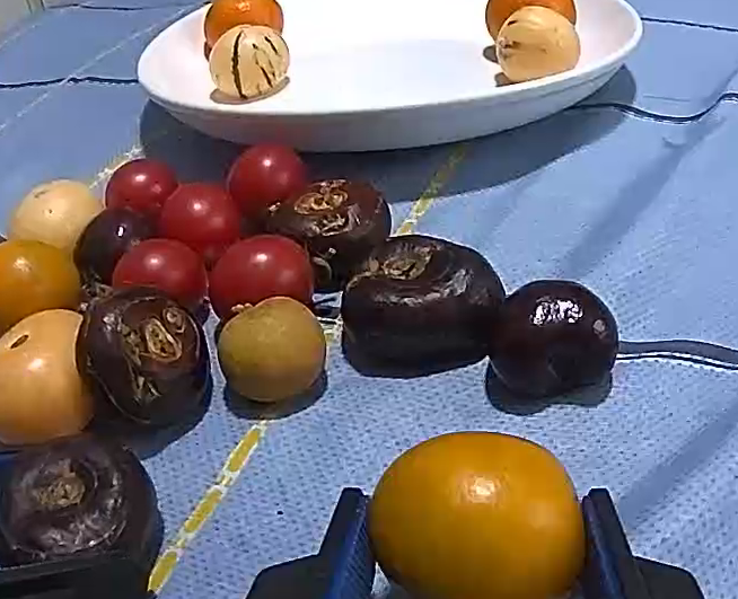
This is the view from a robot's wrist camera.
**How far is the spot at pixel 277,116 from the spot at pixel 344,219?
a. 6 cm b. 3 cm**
a. 6 cm

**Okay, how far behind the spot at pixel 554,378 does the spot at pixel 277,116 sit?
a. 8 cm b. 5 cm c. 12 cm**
a. 8 cm

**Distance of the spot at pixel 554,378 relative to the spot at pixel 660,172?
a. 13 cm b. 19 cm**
a. 13 cm

